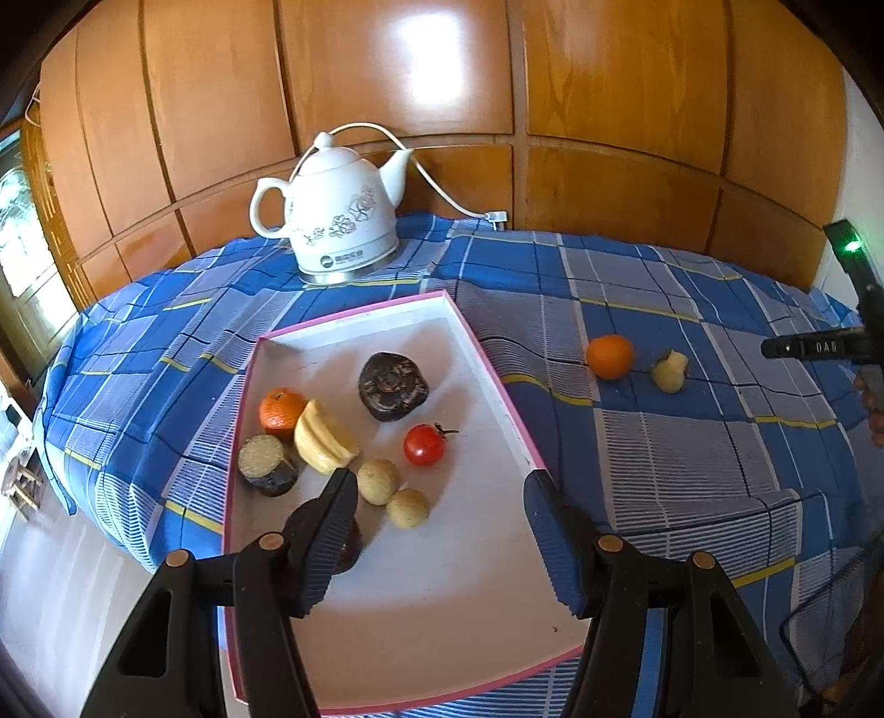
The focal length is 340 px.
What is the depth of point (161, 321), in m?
0.428
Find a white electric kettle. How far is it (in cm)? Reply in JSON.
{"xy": [337, 220], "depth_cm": 35.9}
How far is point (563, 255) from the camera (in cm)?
43.3
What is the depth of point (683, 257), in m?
0.445
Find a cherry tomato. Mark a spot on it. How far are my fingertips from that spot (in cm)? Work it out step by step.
Where the fingertips would meet: pixel (438, 473), depth ~ 13.1 cm
Cherry tomato: pixel (424, 444), depth ~ 20.1 cm
Forward = object depth - fingertip depth = 20.1 - 13.1 = 7.0 cm
Right of the fingertips ~ -0.9 cm
Down from the fingertips ~ 0.1 cm
Total distance = sqrt(forward**2 + right**2 + down**2) = sqrt(7.0**2 + (-0.9)**2 + 0.1**2) = 7.1 cm
